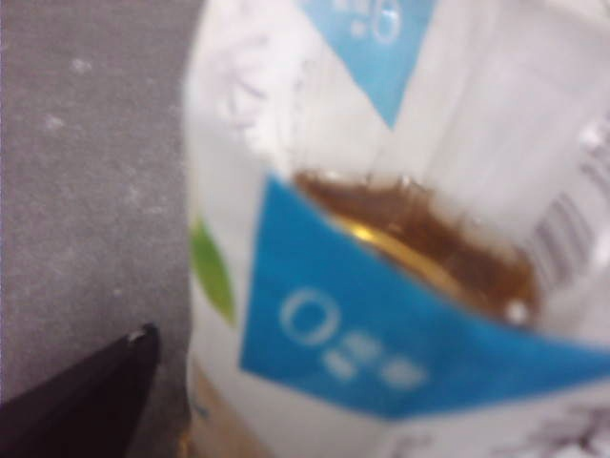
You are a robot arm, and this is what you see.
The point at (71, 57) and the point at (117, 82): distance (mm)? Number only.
47

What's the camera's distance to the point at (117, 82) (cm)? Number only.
32.8

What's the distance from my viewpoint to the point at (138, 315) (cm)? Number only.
20.8

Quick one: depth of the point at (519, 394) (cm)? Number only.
9.2

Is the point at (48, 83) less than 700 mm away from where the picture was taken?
Yes

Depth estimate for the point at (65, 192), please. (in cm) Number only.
24.6

